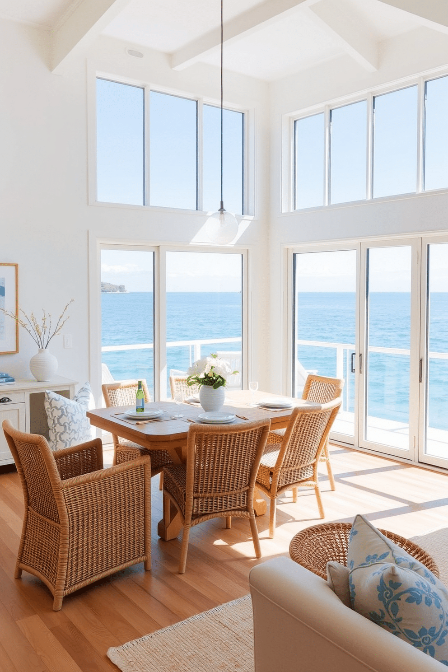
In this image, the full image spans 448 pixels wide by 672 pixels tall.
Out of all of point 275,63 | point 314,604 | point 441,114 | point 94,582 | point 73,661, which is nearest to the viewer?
point 314,604

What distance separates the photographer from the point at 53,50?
506 cm

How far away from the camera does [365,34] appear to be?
5113 mm

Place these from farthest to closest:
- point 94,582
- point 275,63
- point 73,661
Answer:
point 275,63, point 94,582, point 73,661

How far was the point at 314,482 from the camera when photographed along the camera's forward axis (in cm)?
385

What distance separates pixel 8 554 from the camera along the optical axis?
11.0 feet

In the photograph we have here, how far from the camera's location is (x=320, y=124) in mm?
6133

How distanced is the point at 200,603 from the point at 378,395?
3220 millimetres

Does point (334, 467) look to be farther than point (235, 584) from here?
Yes

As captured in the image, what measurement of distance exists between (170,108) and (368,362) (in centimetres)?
326

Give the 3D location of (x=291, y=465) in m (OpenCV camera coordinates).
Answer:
(0.42, 0.82, 3.64)

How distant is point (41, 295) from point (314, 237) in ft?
9.18

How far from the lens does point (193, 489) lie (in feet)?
10.3

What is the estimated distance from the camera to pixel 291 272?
647cm

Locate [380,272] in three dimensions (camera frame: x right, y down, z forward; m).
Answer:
(1.48, -0.60, 5.47)

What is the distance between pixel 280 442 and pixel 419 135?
9.76 feet

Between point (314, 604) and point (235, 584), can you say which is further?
point (235, 584)

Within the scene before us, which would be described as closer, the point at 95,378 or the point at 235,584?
the point at 235,584

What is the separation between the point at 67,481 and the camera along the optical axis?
2.75 meters

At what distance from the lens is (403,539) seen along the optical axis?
2.34 metres

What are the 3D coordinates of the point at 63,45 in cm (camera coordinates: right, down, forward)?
(-135, -245, 488)

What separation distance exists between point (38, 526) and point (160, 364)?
10.0 feet

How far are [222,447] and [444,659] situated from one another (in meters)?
1.77
